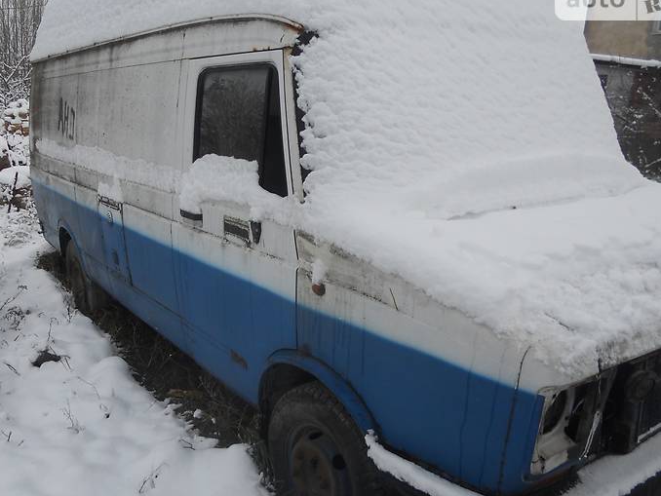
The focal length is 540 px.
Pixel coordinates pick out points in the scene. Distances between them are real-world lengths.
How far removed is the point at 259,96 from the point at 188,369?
224 centimetres

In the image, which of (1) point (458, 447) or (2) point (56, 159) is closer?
(1) point (458, 447)

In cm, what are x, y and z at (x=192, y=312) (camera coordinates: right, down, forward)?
(-78, 36, 303)

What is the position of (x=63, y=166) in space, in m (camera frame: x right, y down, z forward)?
(-2.35, -0.72, 4.75)

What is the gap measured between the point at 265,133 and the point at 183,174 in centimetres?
74

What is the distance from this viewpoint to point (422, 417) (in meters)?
1.79

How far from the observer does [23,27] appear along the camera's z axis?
949 inches

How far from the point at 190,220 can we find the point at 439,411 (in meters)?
1.71

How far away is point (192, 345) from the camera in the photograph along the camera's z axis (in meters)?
3.17

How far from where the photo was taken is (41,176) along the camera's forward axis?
5.51 m

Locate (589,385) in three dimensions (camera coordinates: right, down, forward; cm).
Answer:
(80, 43, 169)

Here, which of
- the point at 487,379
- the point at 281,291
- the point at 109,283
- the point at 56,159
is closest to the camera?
the point at 487,379

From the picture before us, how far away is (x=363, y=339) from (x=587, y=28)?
20.2 meters

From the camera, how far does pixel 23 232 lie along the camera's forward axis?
7763mm

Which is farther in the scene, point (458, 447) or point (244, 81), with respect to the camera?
point (244, 81)

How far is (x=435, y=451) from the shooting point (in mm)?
1769

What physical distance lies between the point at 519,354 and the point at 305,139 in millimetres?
1187

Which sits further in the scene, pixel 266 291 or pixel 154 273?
pixel 154 273

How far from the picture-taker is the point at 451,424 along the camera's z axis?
1.70 meters

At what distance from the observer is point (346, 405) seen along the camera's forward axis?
2.03 m

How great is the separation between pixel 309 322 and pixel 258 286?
0.38 metres

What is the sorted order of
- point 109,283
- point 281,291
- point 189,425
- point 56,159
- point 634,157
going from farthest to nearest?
point 634,157
point 56,159
point 109,283
point 189,425
point 281,291

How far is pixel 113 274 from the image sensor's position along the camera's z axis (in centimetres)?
401
